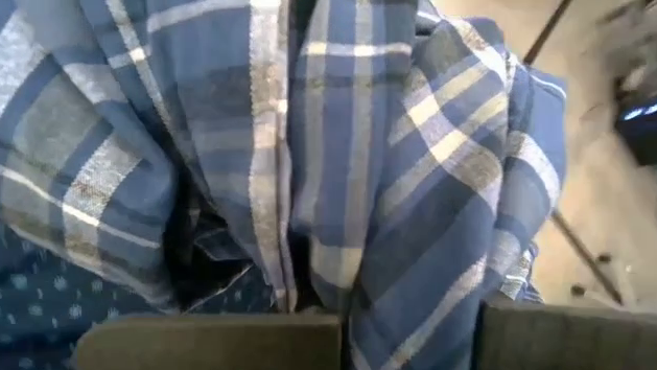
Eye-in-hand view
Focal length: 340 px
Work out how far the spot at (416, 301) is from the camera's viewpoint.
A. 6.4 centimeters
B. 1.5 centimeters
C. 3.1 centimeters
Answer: A
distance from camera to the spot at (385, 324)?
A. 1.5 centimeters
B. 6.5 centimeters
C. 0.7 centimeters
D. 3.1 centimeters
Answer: B
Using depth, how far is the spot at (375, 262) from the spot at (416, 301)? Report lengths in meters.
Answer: 0.010 meters
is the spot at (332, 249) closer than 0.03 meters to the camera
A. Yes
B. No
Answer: B
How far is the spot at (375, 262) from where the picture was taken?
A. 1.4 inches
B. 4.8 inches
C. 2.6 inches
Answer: C
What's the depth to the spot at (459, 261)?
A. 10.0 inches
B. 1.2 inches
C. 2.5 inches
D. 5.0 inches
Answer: C
